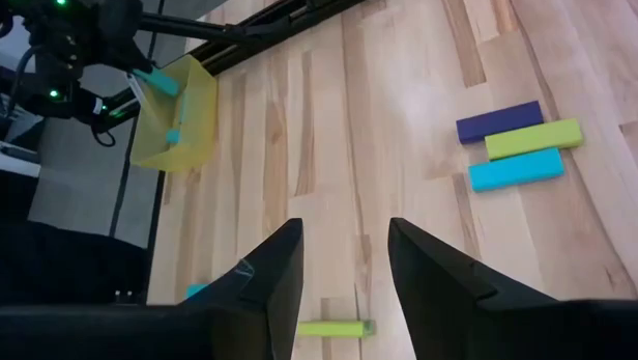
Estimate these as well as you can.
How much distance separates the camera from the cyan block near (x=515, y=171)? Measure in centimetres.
30.8cm.
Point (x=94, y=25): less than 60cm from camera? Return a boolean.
True
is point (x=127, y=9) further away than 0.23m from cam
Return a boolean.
True
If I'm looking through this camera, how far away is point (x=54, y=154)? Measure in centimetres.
343.8cm.
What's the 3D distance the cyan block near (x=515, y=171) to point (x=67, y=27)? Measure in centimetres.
54.1cm.
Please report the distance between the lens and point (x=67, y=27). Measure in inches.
16.5in.
